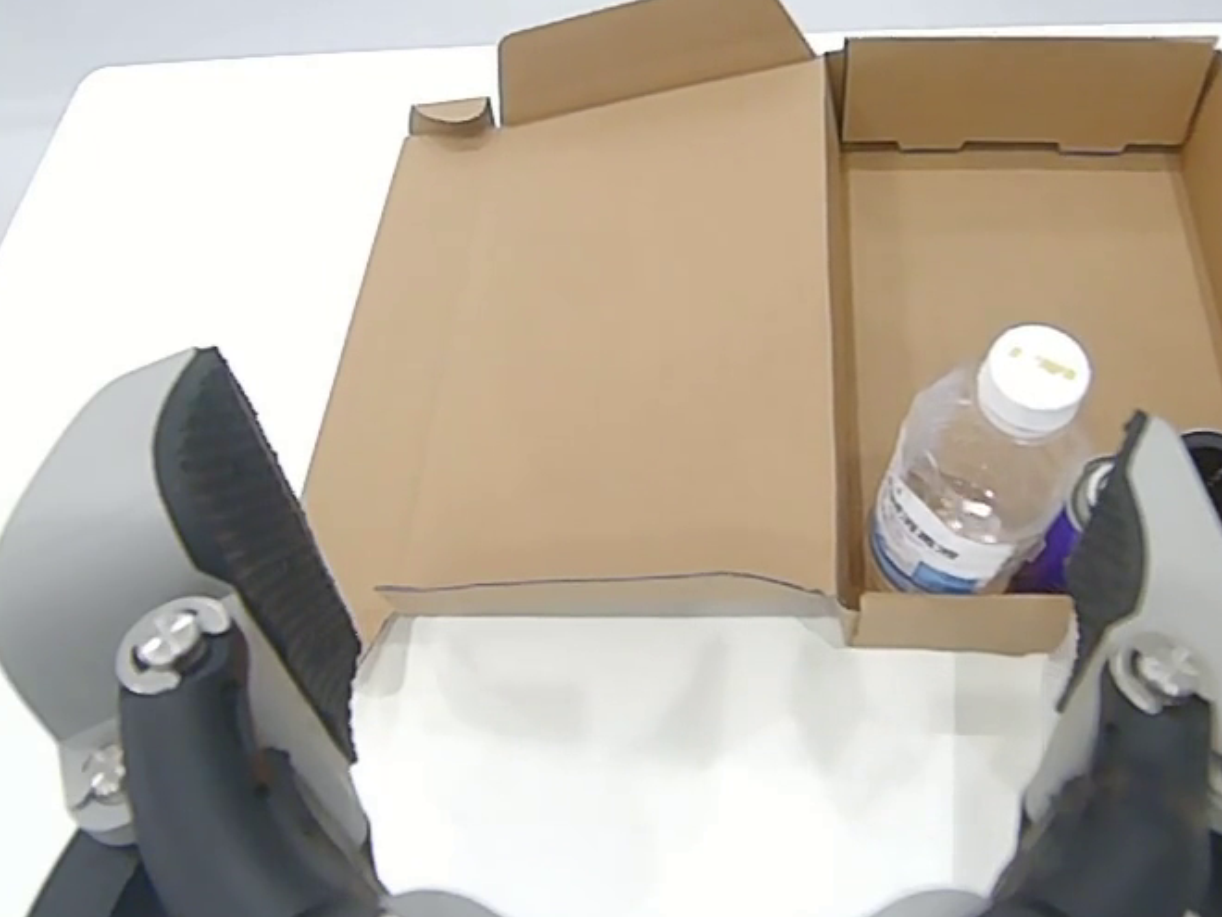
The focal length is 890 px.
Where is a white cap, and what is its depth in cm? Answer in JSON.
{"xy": [1037, 369], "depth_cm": 26.4}
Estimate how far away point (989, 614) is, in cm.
35.2
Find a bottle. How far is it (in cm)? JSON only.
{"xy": [987, 458], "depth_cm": 28.7}
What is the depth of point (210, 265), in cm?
53.5
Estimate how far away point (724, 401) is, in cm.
40.8
